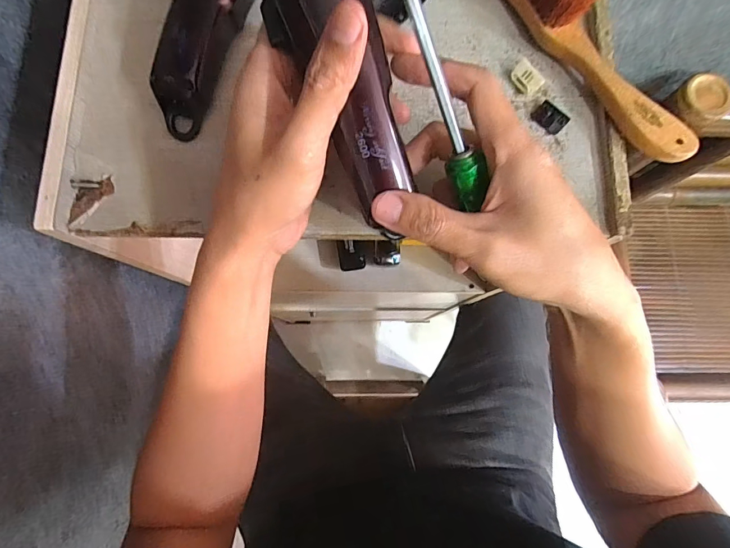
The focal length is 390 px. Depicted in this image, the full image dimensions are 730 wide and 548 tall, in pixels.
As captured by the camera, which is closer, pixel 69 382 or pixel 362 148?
pixel 362 148

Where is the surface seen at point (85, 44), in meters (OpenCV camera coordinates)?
(-0.206, -0.169, 0.289)

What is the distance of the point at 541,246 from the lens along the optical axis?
0.201 m

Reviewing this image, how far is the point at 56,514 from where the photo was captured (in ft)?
1.319

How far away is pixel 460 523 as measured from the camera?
1.358ft

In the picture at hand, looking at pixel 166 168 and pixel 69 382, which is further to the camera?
pixel 69 382

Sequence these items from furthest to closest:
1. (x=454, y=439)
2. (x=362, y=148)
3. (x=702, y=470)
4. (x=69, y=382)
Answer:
(x=702, y=470), (x=454, y=439), (x=69, y=382), (x=362, y=148)

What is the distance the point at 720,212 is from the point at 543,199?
0.975 metres

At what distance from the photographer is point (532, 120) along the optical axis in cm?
28.6

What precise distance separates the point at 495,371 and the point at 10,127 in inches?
24.12

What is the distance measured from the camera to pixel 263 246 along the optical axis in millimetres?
229

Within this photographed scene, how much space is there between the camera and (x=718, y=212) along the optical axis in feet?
2.864

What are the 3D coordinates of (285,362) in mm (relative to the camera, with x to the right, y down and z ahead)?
(-130, 144, 642)

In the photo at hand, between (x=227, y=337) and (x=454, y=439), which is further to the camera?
(x=454, y=439)

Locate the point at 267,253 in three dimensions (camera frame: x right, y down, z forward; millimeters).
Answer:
(-60, -13, 241)

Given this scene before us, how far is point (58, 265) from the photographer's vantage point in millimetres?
409

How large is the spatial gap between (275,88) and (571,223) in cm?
16.6

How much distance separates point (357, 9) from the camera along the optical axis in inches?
6.56

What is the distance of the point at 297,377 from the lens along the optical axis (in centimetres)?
61.7

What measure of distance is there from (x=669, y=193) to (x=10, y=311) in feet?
3.761

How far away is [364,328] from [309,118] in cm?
98.8

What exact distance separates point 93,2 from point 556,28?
34.1 centimetres

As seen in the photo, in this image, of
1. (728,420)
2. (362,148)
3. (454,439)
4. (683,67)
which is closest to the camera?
(362,148)
